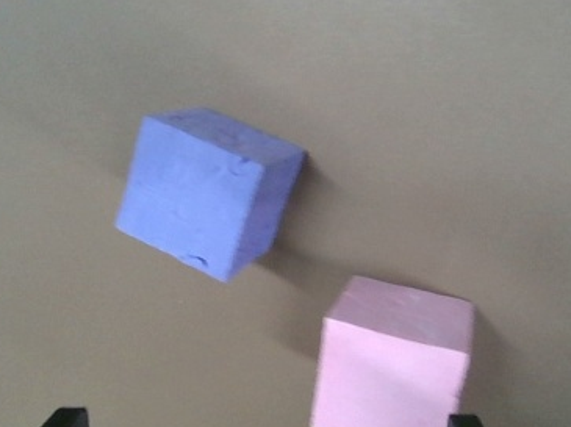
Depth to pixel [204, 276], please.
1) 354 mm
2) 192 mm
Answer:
1
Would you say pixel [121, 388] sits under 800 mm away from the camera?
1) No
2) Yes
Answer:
2
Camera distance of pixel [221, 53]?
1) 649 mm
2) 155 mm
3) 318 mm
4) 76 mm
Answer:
3
